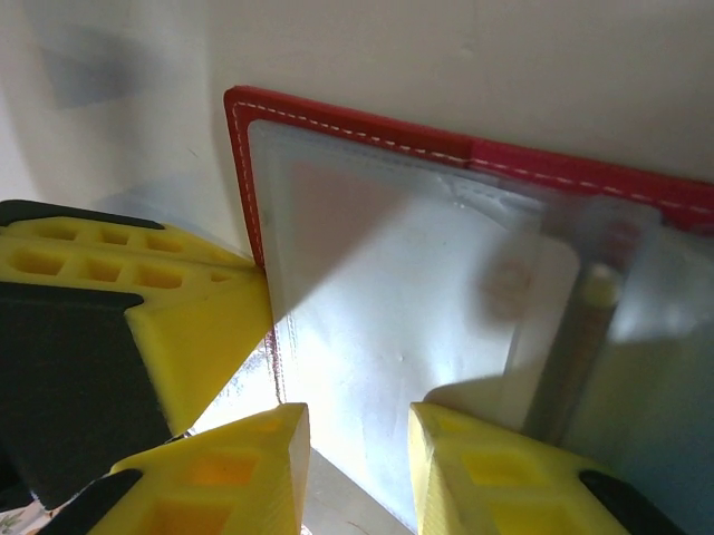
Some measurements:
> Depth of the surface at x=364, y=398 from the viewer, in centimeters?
11.1 centimeters
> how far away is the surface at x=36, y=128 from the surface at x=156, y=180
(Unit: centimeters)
11.5 centimeters
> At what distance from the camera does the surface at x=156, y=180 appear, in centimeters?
14.5 centimeters
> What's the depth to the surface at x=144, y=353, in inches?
3.6 inches
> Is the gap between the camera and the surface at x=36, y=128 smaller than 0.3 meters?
Yep
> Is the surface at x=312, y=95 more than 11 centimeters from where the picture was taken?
Nope
